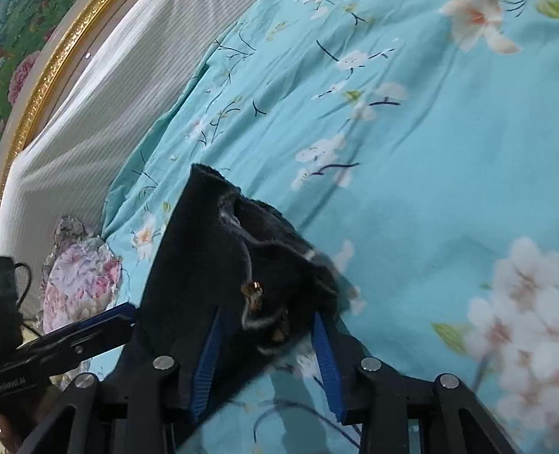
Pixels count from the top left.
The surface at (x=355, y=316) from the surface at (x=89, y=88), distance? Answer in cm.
about 69.8 centimetres
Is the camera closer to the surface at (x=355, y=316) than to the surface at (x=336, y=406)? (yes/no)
no
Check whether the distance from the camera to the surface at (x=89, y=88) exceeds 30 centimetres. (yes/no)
yes
